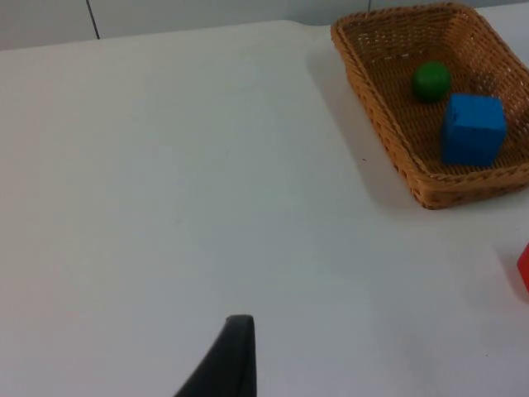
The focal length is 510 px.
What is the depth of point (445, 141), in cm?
52.0
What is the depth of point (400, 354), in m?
0.413
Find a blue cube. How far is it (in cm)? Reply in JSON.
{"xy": [471, 127], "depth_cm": 48.9}
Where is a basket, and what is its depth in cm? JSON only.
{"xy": [388, 124], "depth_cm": 50.1}
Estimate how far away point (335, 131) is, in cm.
59.1
